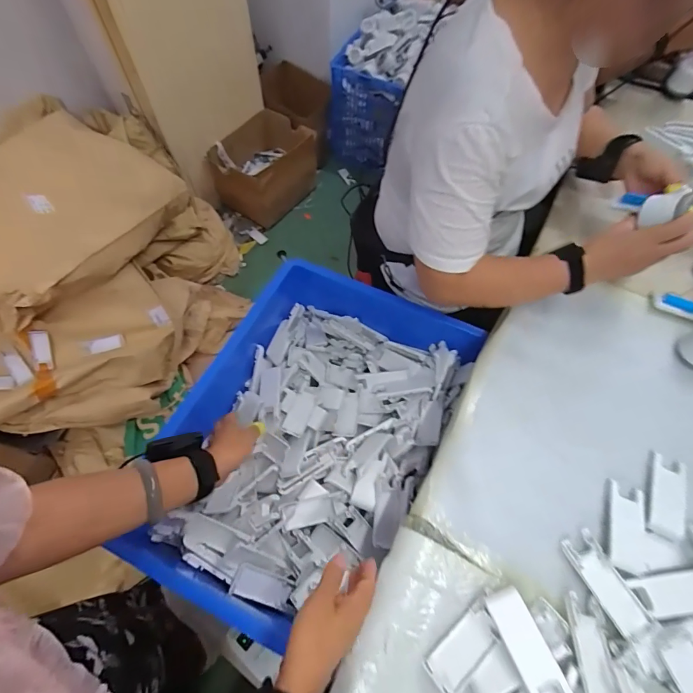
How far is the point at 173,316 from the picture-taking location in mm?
1220

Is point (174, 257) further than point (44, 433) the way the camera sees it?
Yes

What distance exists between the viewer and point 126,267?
3.466 feet

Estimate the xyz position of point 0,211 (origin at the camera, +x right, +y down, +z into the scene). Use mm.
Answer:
(-1069, -419, 1218)

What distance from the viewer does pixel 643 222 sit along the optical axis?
0.53 metres

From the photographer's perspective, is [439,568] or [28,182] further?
[28,182]

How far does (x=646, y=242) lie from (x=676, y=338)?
0.576ft

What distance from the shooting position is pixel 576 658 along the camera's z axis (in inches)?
15.72

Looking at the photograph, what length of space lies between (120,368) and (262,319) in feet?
1.78

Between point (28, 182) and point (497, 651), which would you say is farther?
point (28, 182)

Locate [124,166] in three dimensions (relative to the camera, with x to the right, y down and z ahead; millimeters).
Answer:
(-679, -551, 1205)

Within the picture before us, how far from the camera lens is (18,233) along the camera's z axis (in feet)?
4.14

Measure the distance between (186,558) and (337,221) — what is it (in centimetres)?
129.4

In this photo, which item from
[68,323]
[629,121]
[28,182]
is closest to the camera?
[629,121]

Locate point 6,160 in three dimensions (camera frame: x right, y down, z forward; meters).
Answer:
(-1.015, -0.553, 1.174)

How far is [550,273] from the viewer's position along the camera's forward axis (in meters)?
0.54

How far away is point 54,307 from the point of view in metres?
0.99

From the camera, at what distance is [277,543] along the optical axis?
0.59 m

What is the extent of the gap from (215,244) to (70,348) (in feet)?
2.00

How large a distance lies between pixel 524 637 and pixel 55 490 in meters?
0.49

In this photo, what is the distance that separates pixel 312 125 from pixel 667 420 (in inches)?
64.74

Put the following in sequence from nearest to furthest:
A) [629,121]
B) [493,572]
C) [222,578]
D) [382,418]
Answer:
[493,572] < [222,578] < [382,418] < [629,121]

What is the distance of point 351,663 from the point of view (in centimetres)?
41.3
